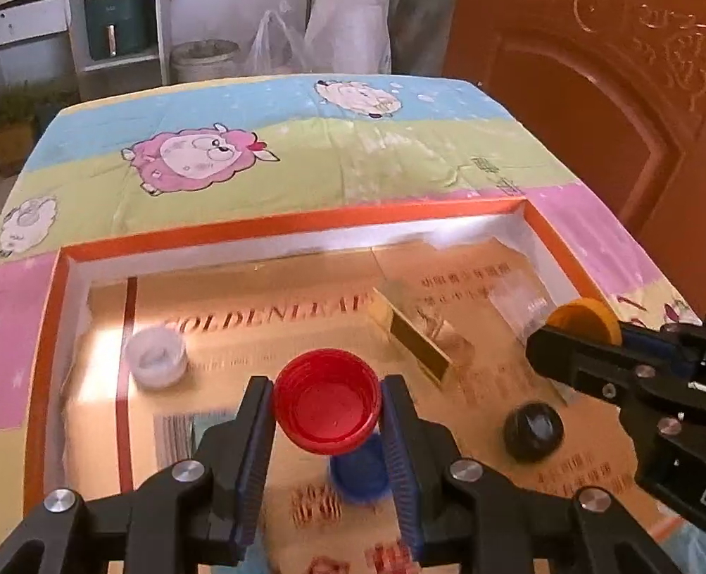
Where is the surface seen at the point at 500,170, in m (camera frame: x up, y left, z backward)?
(0.106, -0.136, -0.372)

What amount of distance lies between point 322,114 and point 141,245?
24.7cm

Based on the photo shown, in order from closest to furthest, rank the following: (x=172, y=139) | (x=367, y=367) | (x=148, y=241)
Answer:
(x=367, y=367) → (x=148, y=241) → (x=172, y=139)

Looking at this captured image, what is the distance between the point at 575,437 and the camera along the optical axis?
0.641 feet

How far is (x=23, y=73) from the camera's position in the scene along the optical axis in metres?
1.236

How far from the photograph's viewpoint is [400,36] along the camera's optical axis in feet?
4.544

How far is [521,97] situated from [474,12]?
24.9 cm

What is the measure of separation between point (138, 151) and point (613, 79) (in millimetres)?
665

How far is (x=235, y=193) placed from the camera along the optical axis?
0.303 meters

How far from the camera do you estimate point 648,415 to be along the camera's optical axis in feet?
0.293

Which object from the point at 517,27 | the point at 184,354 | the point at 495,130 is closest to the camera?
the point at 184,354

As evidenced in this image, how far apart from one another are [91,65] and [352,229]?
1535 millimetres

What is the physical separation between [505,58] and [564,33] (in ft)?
0.579

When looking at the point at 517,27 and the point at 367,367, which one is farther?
the point at 517,27

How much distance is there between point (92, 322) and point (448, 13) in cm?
148.5

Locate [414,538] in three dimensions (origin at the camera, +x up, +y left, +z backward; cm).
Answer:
(-4.5, -1.1, -6.7)

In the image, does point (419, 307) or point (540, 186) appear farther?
point (540, 186)

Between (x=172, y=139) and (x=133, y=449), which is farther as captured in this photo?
(x=172, y=139)

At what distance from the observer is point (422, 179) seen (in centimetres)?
33.9

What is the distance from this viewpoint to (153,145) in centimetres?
34.2

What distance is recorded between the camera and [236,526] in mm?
66

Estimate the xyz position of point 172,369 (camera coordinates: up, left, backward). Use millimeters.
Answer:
(-38, 81, -181)

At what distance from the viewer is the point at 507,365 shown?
0.714 feet
